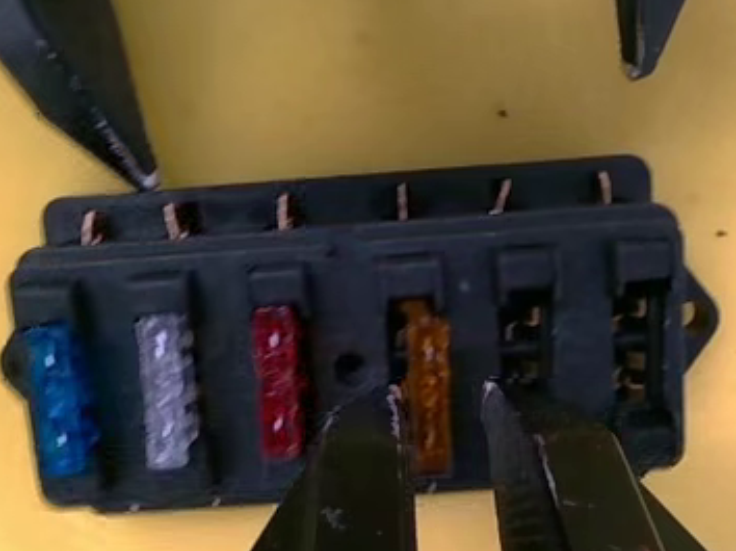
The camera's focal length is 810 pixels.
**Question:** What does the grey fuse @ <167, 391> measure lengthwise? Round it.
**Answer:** approx. 0.02 m

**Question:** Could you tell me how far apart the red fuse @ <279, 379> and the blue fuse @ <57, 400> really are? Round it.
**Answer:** approx. 0.03 m

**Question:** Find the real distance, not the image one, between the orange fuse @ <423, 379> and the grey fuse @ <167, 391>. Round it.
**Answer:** approx. 0.03 m

